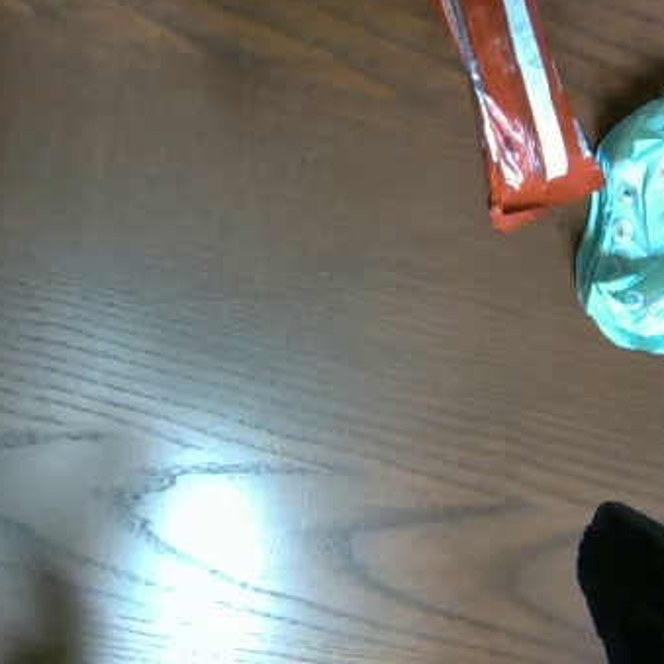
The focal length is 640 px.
1. Where's the orange-white packet located at (541, 165) relative to you, gripper frame, all three ways?
116 mm to the right / 9 mm up / 203 mm forward
2. Can you see if the teal packet located at (655, 216) is left of the fingertips? Yes or no?
no
3. In gripper-forward terms, how far away is the teal packet located at (655, 216) from the tips?
195 mm
